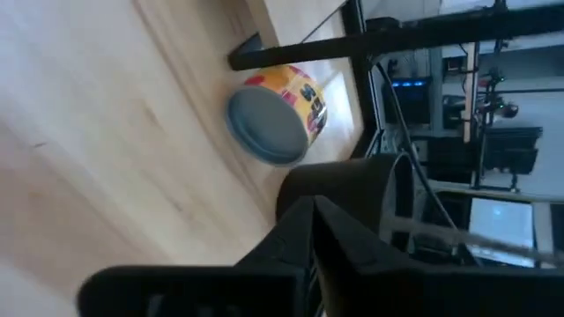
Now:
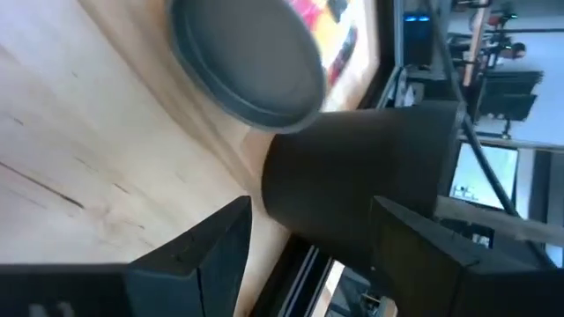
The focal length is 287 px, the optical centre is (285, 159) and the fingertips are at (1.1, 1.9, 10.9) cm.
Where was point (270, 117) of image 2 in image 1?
[280, 158]
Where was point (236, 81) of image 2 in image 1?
[261, 141]
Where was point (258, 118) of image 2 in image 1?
[273, 159]
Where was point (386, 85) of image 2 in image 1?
[370, 144]
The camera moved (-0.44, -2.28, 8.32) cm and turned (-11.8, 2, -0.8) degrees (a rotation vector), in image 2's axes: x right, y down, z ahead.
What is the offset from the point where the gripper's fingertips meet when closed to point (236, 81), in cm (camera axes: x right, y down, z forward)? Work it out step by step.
In image 1: (261, 141)
Lens distortion: small, but the shift is too small to rely on once the turn is undone
Estimated depth ≈ 12.3 cm
Right of the camera = (x - centre x) × depth / focal length = (236 - 285) × 12.3 / 287 = -2.1 cm
Down from the camera = (y - centre y) × depth / focal length = (81 - 159) × 12.3 / 287 = -3.3 cm
Offset = (right, down, depth) - fingertips = (-2.1, -3.3, 12.3) - (1.1, 1.9, 10.9) = (-3.2, -5.2, 1.4) cm
Would closing now pinch that exact spot? no
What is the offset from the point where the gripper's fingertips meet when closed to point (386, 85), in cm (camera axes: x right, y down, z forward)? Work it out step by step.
In image 1: (370, 144)
Lens distortion: small
Without the rotation = (370, 144) rotated by (11.8, -2, 0.8) degrees = (362, 85)
Parallax in x = 362 - 386 = -24 px
Pixels from centre = 362 - 285 = 77 px
Depth = (focal length × move right - pixels from centre × move ahead) / parallax = (287 × (-0.44) - 77 × 8.32) / (-24) = (-126.28 - 640.64) / (-24) = -766.92 / (-24) = 32.0 cm
Right of the camera = (x - centre x) × depth / focal length = (386 - 285) × 32.0 / 287 = 11.3 cm
Down from the camera = (y - centre y) × depth / focal length = (85 - 159) × 32.0 / 287 = -8.3 cm
Offset = (right, down, depth) - fingertips = (11.3, -8.3, 32.0) - (1.1, 1.9, 10.9) = (10.2, -10.2, 21.1) cm
Would closing now pinch that exact spot? no
